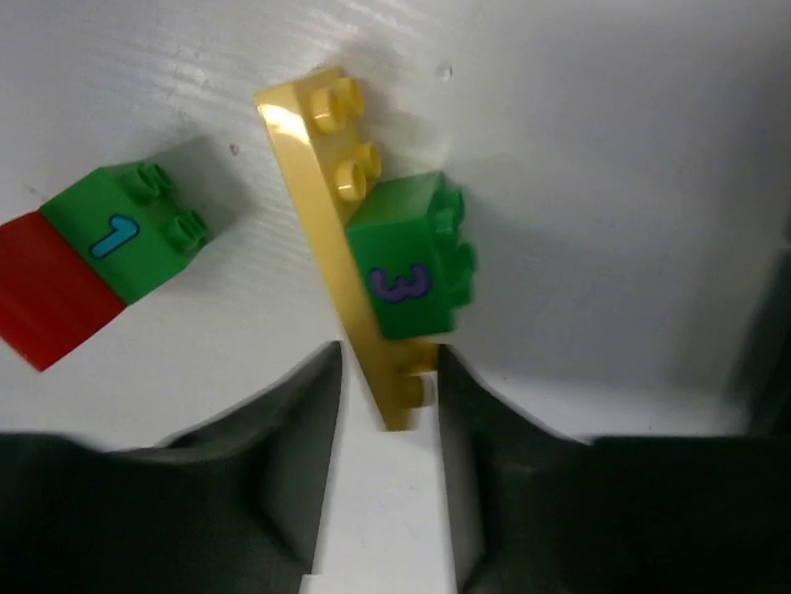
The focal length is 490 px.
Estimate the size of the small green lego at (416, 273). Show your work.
Actual size ≈ 4.1 cm
Endpoints: (397, 180), (429, 334)
Size in the image = √((429 − 397)² + (334 − 180)²) = 157 px
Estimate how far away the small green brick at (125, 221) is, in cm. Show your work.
Actual size ≈ 3.1 cm
Endpoints: (89, 175), (169, 277)
Size in the image = √((169 − 89)² + (277 − 175)²) = 130 px
Distance = focal length × actual size ÷ size in the image = 490 × 3.1 ÷ 130 = 11.7 cm
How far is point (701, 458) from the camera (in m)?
0.033
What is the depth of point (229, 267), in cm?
16.0
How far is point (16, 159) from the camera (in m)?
0.154
